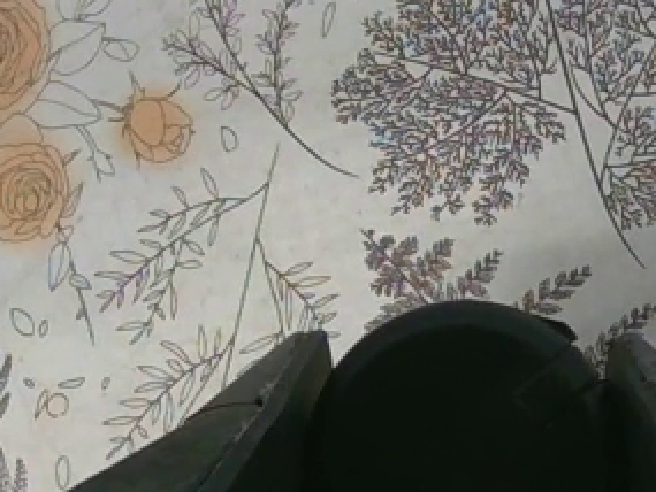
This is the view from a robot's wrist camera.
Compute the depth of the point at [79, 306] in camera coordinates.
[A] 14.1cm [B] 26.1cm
B
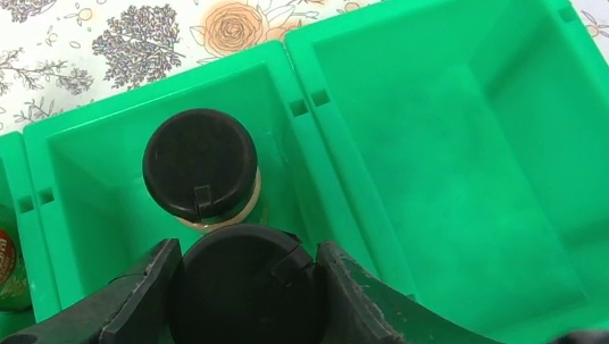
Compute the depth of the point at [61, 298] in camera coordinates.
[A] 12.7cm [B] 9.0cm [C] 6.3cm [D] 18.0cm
D
